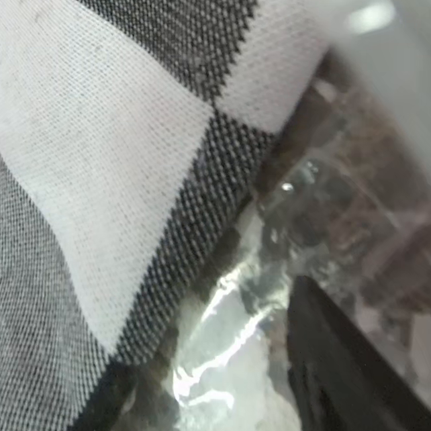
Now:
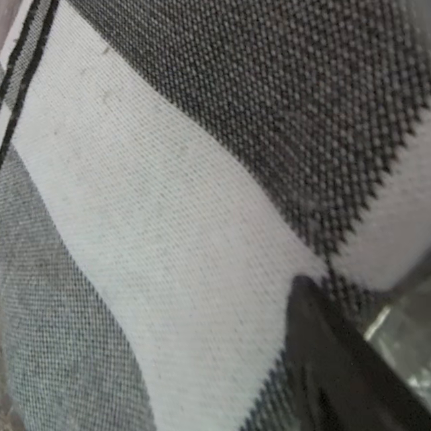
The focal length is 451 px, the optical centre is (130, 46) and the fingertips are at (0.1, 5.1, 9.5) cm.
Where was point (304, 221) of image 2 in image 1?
[193, 76]
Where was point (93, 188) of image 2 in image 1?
[27, 103]
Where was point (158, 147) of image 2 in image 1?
[78, 51]
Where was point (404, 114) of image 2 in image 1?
out of view
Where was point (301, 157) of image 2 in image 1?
[187, 25]
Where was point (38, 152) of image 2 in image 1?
out of view
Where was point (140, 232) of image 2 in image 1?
[64, 133]
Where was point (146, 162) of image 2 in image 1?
[69, 67]
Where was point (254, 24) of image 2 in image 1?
out of view
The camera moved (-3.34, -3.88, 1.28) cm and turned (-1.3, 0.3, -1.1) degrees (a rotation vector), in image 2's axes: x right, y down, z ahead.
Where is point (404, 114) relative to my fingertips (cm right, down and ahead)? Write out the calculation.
In image 1: out of view, so can't triangulate
Depth ~ 11.6 cm
Right of the camera ~ 7.0 cm
Down from the camera ~ 1.6 cm
Offset = (right, down, depth) - fingertips = (7.0, 1.6, 11.6) - (0.1, 5.1, 9.5) = (6.9, -3.5, 2.1) cm
Is that point where the fingertips would close? no
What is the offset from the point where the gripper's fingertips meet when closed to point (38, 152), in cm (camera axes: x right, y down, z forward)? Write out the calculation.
In image 1: out of view, so can't triangulate
Depth ~ 24.6 cm
Right of the camera ~ -5.0 cm
Down from the camera ~ 5.4 cm
Offset = (right, down, depth) - fingertips = (-5.0, 5.4, 24.6) - (0.1, 5.1, 9.5) = (-5.1, 0.3, 15.1) cm
Is that point where the fingertips would close? no
